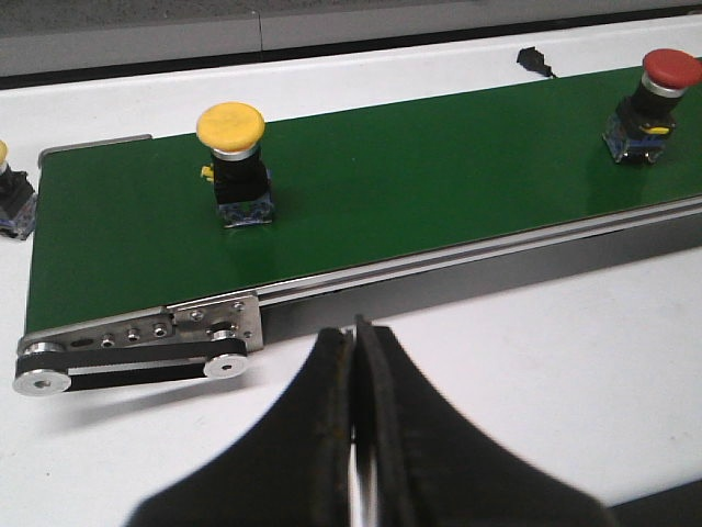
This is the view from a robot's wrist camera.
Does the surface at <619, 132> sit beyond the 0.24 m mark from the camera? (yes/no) yes
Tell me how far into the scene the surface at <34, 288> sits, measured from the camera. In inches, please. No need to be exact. 13 in
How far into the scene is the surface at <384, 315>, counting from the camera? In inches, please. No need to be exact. 16 in
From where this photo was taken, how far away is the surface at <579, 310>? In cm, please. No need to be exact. 41 cm
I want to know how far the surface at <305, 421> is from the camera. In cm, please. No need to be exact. 7 cm
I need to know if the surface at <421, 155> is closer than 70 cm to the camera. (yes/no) yes
